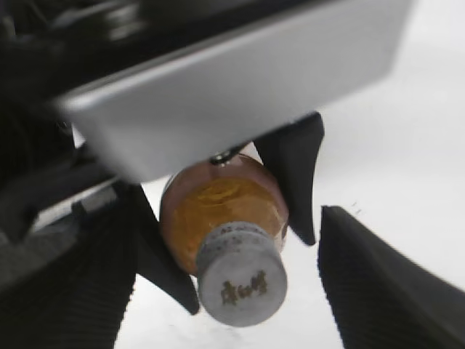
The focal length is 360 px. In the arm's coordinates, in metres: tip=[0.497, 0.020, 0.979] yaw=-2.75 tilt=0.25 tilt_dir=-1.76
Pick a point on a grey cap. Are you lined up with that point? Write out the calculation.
Grey cap: pixel (241, 274)
Where the gripper would land: (230, 235)
Error right in the picture ≈ 0.002 m
Error up in the picture ≈ -0.008 m
Picture right, in the arm's axes = (cos(yaw), sin(yaw)) = (cos(-2.75), sin(-2.75)) = (-0.924, -0.382)
Picture up, in the arm's axes = (-sin(yaw), cos(yaw)) = (0.382, -0.924)
Move = error right × picture right + error up × picture up = 0.002 × (-0.924, -0.382) + (-0.008) × (0.382, -0.924) = (-0.005, 0.007) m
Target = tip + move = (0.497, 0.020) + (-0.005, 0.007) = (0.492, 0.027) m
Distance to move = √((-0.005)² + 0.007²) = 0.009 m
Lined up (within 0.02 m)? 0.009 < 0.02, so yes
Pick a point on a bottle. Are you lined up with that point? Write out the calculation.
Bottle: pixel (225, 214)
Where the gripper would land: (230, 235)
Error right in the picture ≈ 0.001 m
Error up in the picture ≈ 0.001 m
Picture right, in the arm's axes = (cos(yaw), sin(yaw)) = (cos(-2.75), sin(-2.75)) = (-0.924, -0.382)
Picture up, in the arm's axes = (-sin(yaw), cos(yaw)) = (0.382, -0.924)
Move = error right × picture right + error up × picture up = 0.001 × (-0.924, -0.382) + 0.001 × (0.382, -0.924) = (-0.001, -0.001) m
Target = tip + move = (0.497, 0.020) + (-0.001, -0.001) = (0.496, 0.019) m
Distance to move = √((-0.001)² + (-0.001)²) = 0.001 m
Lined up (within 0.02 m)? 0.001 < 0.02, so yes
